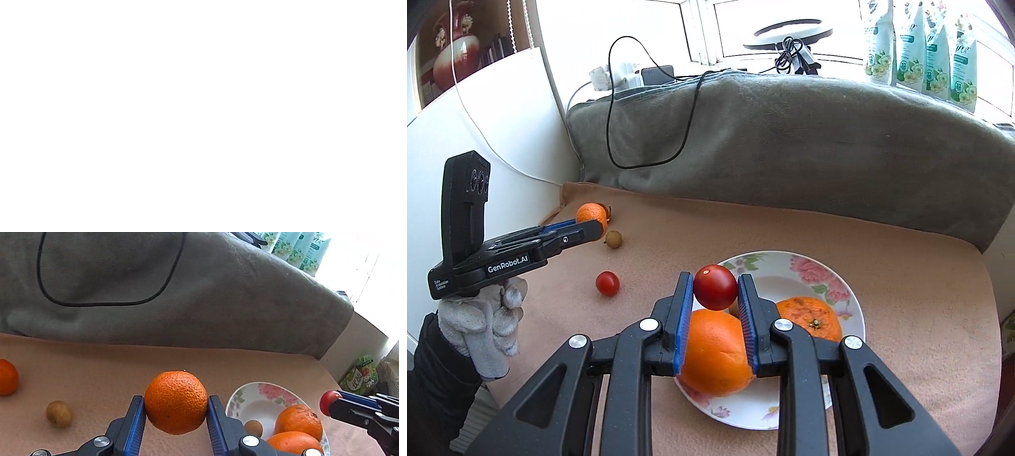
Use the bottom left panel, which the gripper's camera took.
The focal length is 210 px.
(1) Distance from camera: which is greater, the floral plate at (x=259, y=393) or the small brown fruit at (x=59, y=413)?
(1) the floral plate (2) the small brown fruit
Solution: (1)
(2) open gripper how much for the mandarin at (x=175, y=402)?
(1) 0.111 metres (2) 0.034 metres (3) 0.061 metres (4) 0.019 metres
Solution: (2)
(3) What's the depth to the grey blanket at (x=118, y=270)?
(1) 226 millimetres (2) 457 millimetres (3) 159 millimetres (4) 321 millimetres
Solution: (1)
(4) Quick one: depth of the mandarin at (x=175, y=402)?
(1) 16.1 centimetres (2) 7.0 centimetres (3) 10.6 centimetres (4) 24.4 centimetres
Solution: (3)
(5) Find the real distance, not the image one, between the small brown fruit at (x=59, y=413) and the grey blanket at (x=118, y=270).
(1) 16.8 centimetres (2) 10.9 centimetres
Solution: (1)
